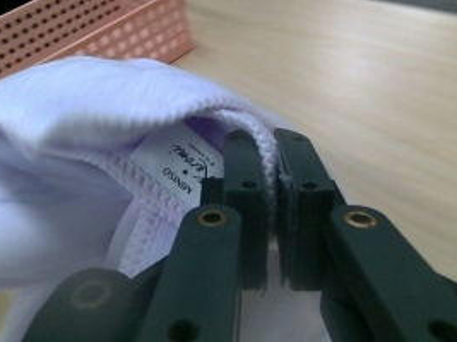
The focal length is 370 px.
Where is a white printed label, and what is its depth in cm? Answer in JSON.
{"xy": [180, 165], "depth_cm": 12.4}
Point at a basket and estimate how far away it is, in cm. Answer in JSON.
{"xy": [52, 26], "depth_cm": 53.9}
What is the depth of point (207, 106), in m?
0.121
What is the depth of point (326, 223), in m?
0.078
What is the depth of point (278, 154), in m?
0.100
